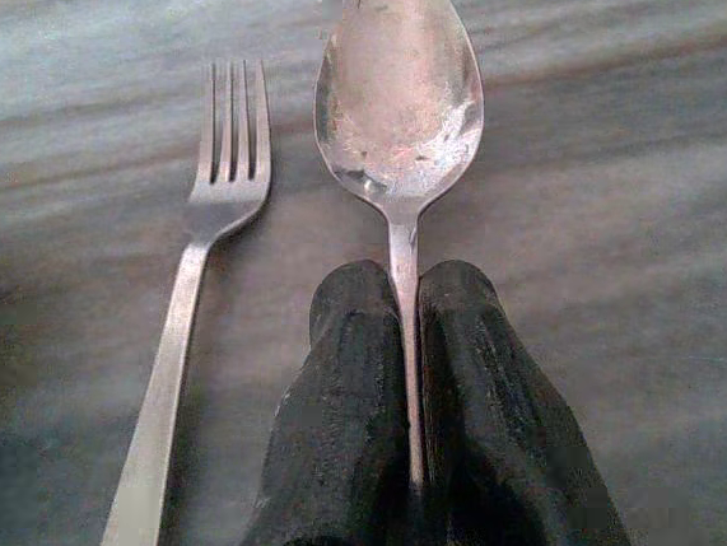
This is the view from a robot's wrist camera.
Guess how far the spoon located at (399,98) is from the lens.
roughly 12.3 cm
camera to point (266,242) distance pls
roughly 12.5 cm
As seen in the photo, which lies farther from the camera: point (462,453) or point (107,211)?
point (107,211)
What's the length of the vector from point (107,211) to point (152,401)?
roughly 6.5 cm
